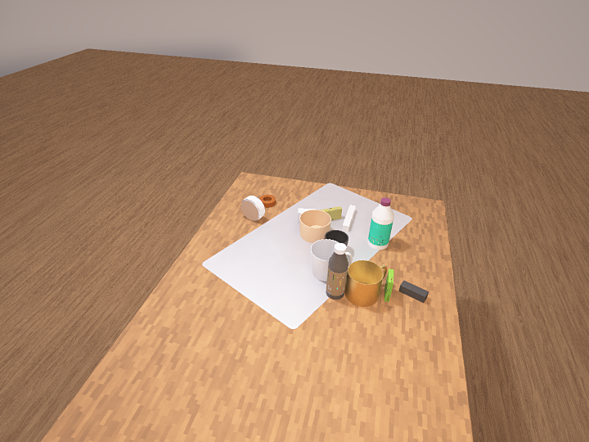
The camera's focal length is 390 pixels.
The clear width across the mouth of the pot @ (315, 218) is 10 centimetres.
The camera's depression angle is 36°.
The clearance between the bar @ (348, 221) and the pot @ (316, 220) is 5 centimetres.
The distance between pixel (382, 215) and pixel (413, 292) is 25 centimetres.
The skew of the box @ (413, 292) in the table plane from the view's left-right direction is 36°.
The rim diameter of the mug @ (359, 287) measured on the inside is 9 centimetres.
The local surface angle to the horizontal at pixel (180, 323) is 0°.
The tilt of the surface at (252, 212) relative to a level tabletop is 90°.
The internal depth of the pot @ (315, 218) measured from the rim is 6 centimetres.
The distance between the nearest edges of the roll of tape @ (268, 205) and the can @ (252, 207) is 6 centimetres.
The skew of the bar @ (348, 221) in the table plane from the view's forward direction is 17°.
